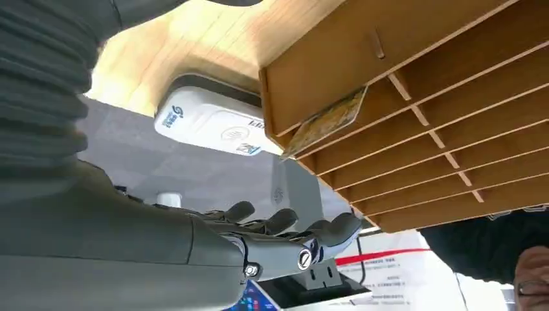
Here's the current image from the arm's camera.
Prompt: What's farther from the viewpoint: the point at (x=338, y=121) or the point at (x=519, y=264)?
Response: the point at (x=519, y=264)

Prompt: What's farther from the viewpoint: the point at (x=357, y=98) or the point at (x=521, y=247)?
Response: the point at (x=521, y=247)

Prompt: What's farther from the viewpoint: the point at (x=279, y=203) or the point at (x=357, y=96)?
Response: the point at (x=279, y=203)

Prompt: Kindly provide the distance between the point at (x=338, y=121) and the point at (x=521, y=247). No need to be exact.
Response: 85 centimeters

